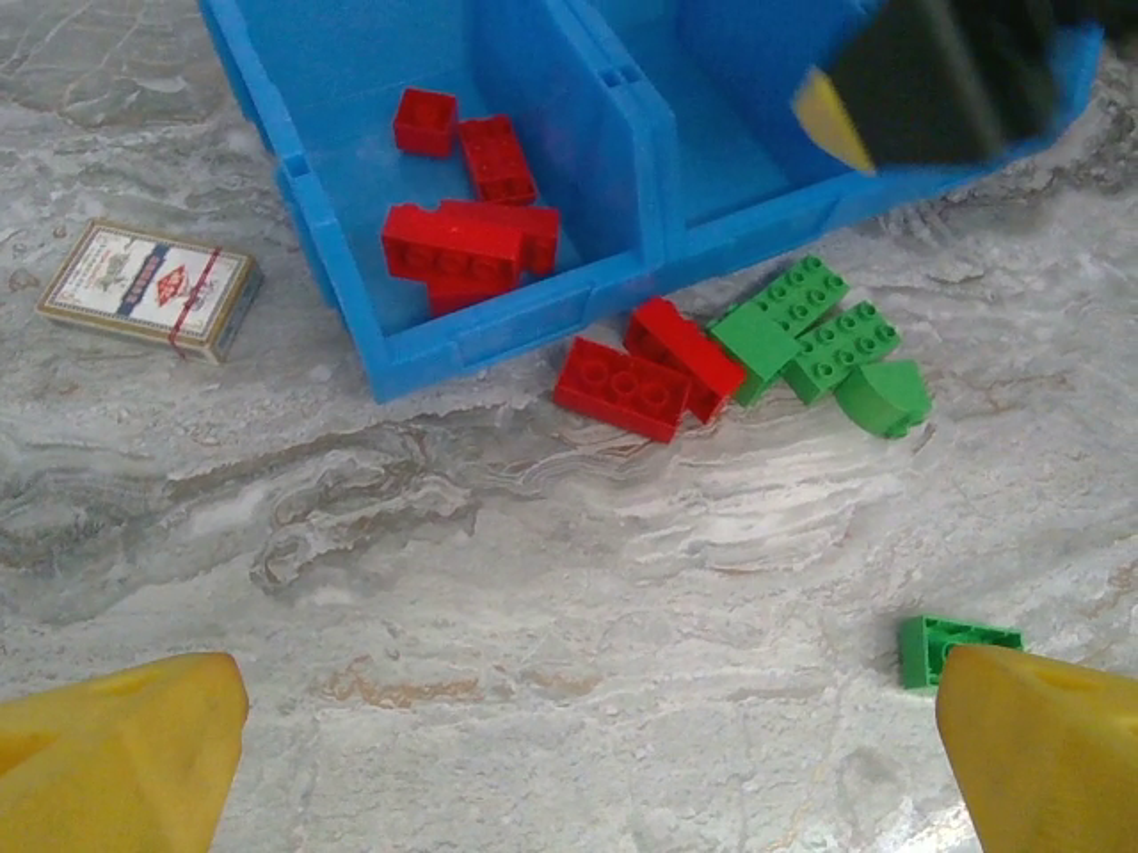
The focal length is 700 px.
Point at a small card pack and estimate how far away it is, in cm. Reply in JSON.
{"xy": [152, 290], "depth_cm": 34.8}
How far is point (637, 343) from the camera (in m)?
0.38
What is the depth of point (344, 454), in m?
0.34
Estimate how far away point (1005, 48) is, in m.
0.17
